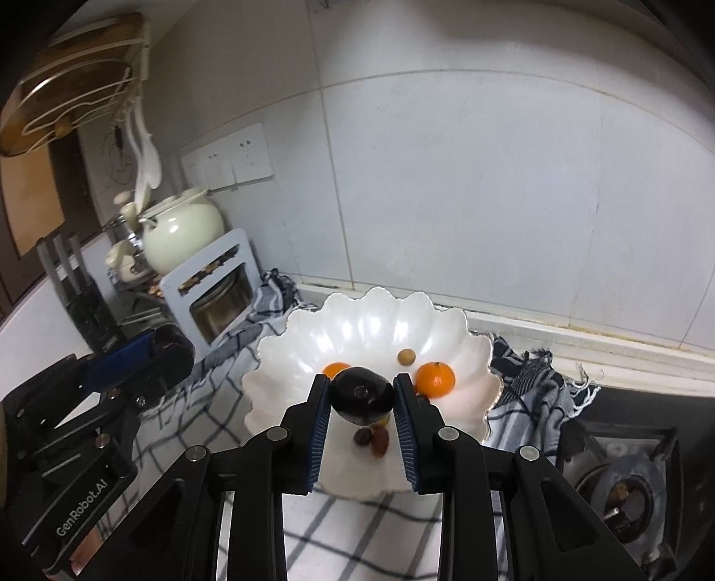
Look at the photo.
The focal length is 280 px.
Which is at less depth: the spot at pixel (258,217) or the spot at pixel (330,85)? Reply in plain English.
Looks like the spot at pixel (330,85).
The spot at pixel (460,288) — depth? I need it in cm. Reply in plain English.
Looks like 36.3 cm.
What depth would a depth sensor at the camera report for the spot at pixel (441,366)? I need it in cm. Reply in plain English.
29.9 cm, roughly.
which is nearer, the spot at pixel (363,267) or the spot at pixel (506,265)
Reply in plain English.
The spot at pixel (506,265) is closest.
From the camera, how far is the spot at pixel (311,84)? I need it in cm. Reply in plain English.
It's 26.2 cm away.
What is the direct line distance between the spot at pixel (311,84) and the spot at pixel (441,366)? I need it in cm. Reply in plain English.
Best guess: 38.6 cm.
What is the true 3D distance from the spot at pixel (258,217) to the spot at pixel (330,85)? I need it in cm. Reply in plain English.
Looks like 25.9 cm.
